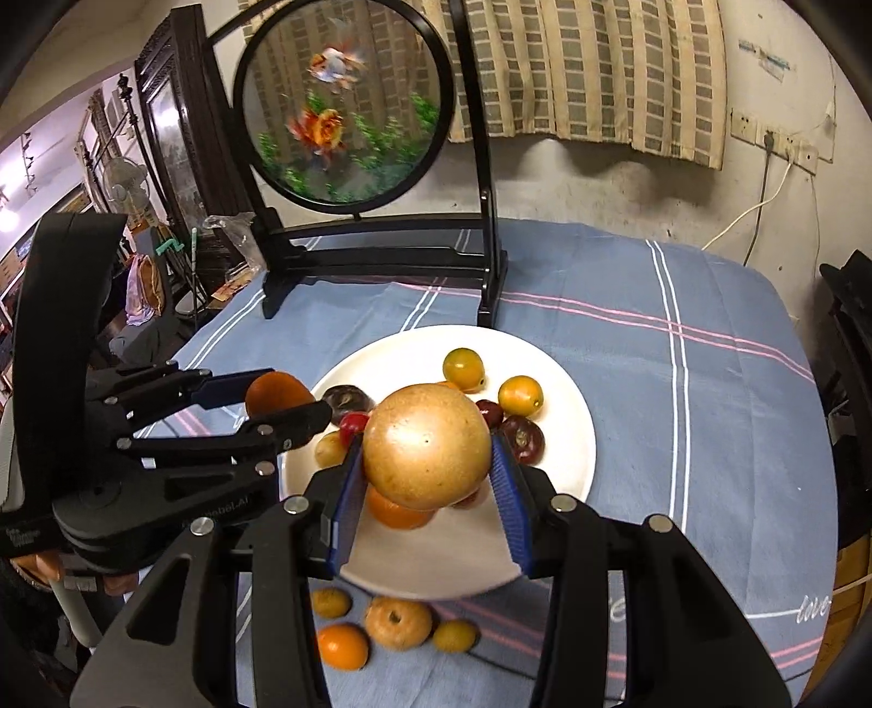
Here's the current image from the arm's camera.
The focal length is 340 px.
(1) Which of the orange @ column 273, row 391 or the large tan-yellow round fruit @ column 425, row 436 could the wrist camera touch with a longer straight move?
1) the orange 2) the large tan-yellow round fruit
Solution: 1
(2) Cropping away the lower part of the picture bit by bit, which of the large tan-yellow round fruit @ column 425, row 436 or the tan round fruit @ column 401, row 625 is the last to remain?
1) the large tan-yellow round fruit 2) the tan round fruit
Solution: 1
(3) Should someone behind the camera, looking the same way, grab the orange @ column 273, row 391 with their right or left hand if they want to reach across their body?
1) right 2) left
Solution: 1
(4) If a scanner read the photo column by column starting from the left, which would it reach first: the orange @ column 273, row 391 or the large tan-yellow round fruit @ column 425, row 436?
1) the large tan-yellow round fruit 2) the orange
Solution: 2
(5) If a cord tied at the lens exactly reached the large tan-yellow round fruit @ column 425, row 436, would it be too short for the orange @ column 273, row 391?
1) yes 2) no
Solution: 1
